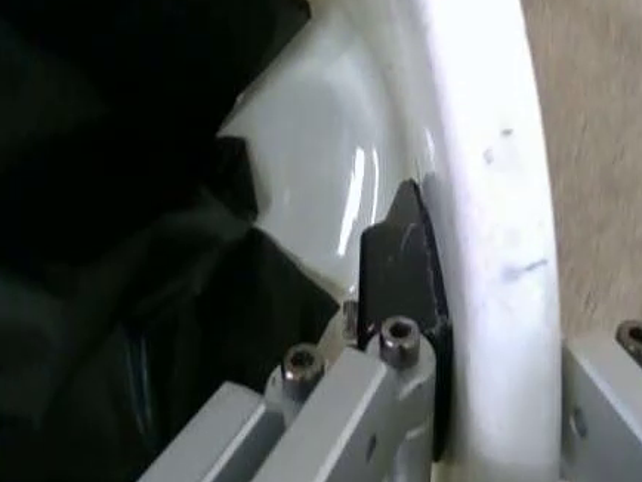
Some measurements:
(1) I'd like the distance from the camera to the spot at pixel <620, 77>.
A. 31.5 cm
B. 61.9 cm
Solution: A.
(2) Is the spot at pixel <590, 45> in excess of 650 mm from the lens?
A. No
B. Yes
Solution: A.
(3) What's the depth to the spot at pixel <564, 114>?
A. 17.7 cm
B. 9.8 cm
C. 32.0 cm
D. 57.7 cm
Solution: C.
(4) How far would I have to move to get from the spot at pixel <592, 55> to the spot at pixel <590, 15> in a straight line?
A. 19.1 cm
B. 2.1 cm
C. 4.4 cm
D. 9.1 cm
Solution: B.
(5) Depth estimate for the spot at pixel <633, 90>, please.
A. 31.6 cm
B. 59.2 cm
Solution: A.
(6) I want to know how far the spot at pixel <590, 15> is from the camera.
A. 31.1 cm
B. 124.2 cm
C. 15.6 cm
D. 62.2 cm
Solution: A.
